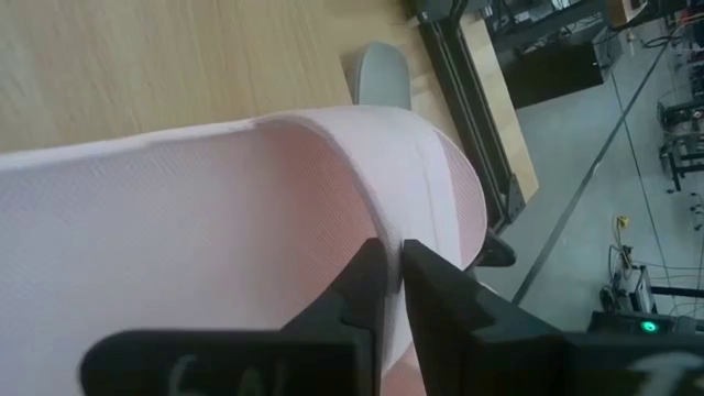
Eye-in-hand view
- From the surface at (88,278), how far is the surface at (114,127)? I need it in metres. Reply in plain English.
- That's roughly 0.052 m.
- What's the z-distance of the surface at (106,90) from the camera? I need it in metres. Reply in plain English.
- The depth is 0.125 m.
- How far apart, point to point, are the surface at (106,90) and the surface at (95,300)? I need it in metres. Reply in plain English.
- Estimated: 0.072 m.
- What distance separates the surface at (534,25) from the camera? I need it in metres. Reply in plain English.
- That's 1.761 m.
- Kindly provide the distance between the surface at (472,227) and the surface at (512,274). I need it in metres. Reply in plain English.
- Close to 2.222 m.
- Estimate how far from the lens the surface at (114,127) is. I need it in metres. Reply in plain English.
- 0.125 m from the camera.
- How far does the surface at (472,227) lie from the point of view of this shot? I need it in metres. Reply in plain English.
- Close to 0.163 m.
